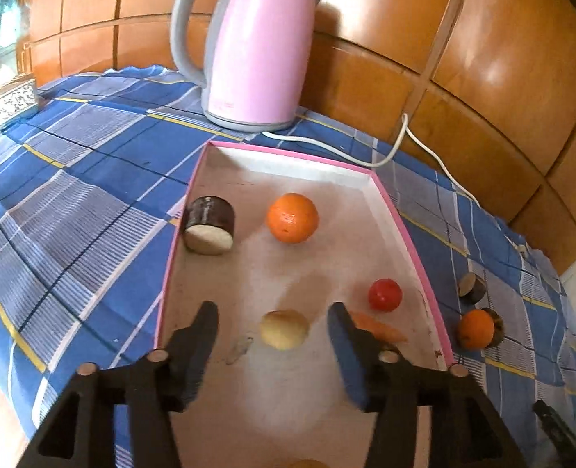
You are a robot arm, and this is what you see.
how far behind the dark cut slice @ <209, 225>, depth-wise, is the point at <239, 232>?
4.4 cm more distance.
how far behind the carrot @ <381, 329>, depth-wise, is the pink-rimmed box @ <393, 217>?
7.3 cm more distance.
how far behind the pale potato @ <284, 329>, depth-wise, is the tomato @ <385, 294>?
3.7 cm more distance.
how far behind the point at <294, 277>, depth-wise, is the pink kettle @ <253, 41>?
4.9 cm more distance.
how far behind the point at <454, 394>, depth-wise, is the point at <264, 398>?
6.8 cm more distance.
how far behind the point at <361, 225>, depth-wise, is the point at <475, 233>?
9.8 cm more distance.
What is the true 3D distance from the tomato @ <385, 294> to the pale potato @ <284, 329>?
About 8.1 cm, straight-line.
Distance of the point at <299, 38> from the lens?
It's 24.3 cm away.
